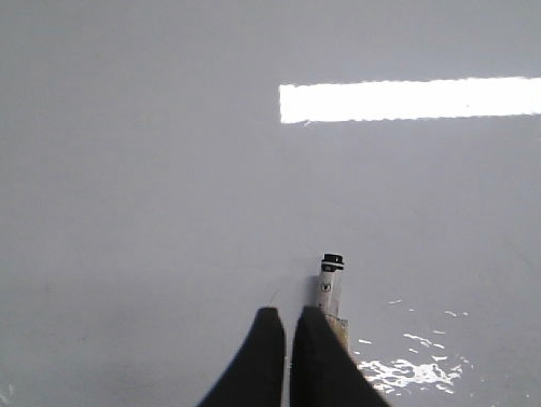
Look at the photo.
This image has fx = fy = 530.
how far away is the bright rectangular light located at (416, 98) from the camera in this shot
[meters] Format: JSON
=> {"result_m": 0.408}
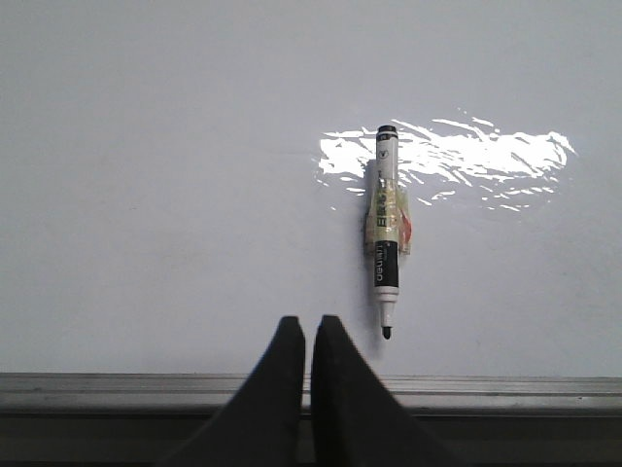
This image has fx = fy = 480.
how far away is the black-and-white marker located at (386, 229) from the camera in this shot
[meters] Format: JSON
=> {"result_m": 0.296}
